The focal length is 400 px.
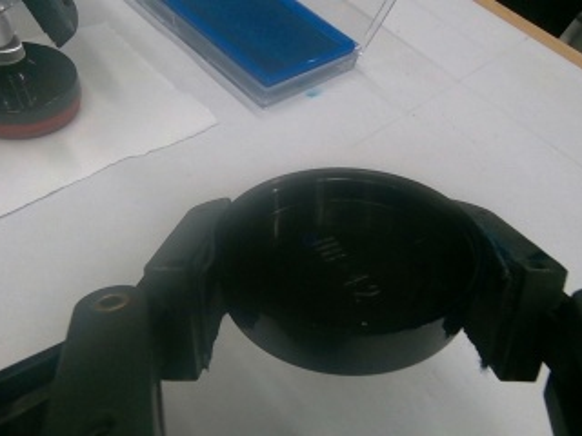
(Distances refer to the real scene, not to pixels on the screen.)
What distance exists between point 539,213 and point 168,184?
0.676 feet

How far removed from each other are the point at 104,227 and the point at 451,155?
196 millimetres

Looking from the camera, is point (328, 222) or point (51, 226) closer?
point (328, 222)

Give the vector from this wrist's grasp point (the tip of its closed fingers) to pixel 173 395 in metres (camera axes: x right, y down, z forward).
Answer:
(-0.052, 0.050, 0.020)

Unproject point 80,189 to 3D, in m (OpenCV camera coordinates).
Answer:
(-0.089, -0.012, 0.171)

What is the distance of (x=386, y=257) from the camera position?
10.1 centimetres

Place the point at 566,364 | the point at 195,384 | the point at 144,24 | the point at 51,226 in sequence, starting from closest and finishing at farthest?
the point at 566,364 < the point at 195,384 < the point at 51,226 < the point at 144,24

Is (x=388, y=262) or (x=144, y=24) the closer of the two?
(x=388, y=262)

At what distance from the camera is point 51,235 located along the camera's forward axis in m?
0.16

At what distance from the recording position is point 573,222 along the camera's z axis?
0.23 m

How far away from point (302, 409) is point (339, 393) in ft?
0.05

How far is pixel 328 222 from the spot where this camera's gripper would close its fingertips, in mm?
8

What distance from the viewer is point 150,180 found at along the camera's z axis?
0.594ft

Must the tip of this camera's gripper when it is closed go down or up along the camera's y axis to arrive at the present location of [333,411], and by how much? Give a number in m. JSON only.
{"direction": "down", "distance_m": 0.060}

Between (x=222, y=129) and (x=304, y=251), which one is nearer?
(x=304, y=251)

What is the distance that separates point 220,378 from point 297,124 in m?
0.14

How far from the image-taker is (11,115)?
0.542 ft

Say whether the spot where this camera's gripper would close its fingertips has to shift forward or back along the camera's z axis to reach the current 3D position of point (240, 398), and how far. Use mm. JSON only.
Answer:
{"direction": "forward", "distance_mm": 23}

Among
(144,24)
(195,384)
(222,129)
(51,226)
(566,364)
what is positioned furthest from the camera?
(144,24)

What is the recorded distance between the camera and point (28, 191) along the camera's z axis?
165 millimetres

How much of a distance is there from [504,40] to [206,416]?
0.39 metres

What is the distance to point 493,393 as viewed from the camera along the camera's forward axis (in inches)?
6.08

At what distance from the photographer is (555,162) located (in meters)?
0.26

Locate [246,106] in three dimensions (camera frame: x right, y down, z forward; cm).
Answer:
(-2.5, -6.4, 22.5)

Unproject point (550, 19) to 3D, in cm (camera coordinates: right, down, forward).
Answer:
(96.0, -73.7, 141.9)

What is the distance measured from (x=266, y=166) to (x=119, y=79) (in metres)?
0.10

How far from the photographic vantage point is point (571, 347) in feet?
0.21
